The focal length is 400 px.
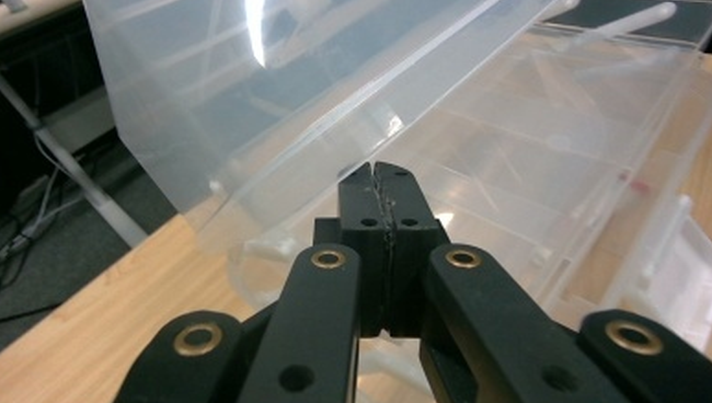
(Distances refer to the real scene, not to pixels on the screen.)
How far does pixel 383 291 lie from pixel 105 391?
1.031ft

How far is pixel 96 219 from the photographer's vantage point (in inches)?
58.20

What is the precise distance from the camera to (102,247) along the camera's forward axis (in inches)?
53.88

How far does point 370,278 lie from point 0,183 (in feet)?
6.717

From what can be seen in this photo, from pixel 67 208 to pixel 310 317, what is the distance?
6.177 feet

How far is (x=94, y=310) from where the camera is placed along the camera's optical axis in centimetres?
35.6

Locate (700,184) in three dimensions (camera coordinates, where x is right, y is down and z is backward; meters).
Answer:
(0.291, -0.014, -0.345)

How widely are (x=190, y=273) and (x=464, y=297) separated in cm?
35.2

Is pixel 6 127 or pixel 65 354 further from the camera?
pixel 6 127

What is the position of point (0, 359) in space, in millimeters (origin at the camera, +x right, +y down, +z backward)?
(-310, 138, -336)

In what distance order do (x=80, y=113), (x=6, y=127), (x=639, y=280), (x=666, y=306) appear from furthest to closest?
(x=6, y=127) > (x=80, y=113) > (x=666, y=306) > (x=639, y=280)

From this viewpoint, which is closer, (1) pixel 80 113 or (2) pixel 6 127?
(1) pixel 80 113

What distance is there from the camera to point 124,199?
155.1 centimetres

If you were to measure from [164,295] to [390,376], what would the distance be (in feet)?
0.711

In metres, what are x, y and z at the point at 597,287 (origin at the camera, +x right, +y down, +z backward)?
(0.177, 0.064, -0.297)

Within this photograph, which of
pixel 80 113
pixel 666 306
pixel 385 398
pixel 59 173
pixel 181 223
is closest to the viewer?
pixel 666 306

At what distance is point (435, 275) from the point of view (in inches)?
2.96

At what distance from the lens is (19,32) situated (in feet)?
2.565

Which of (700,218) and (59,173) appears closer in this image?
(700,218)

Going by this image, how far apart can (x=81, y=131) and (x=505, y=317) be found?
1.691 metres

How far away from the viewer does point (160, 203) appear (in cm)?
150.0

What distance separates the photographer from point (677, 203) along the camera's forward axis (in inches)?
8.60

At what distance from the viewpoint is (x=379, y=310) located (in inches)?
3.56
